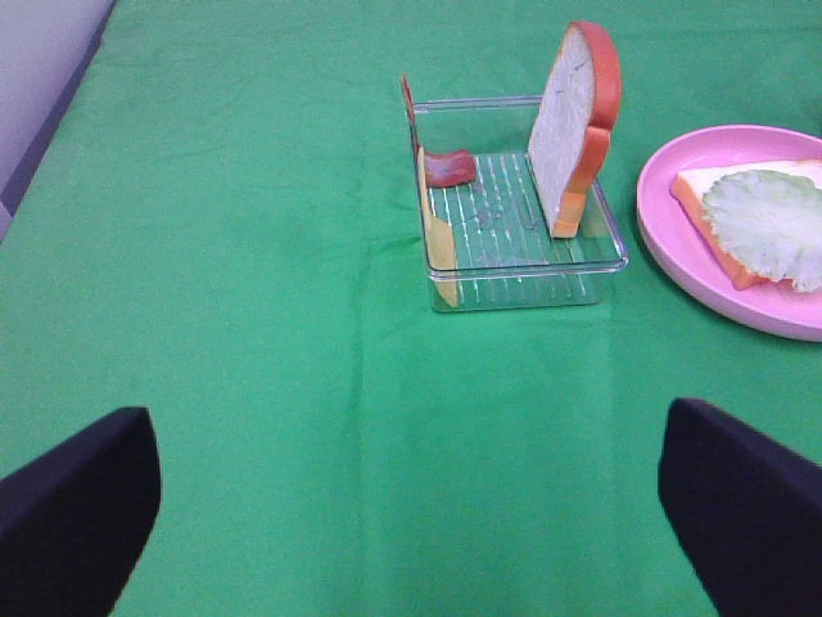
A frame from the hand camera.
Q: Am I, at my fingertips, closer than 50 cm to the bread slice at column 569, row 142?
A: yes
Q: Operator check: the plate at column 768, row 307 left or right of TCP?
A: For the plate at column 768, row 307, it's right.
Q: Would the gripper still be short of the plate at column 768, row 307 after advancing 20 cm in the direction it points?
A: yes
